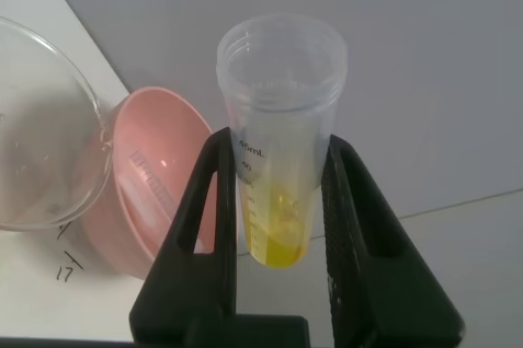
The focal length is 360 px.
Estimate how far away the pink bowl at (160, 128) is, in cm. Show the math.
Actual span ≈ 13.4 cm
Edge pixels: (104, 256), (175, 93)
Apparent span = √((175 − 104)² + (256 − 93)²) = 178 px
Distance = focal length × actual span ÷ apparent span = 360 × 13.4 ÷ 178 = 27.1 cm
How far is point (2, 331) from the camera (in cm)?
19.1
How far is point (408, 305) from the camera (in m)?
0.067
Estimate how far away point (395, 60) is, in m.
0.304
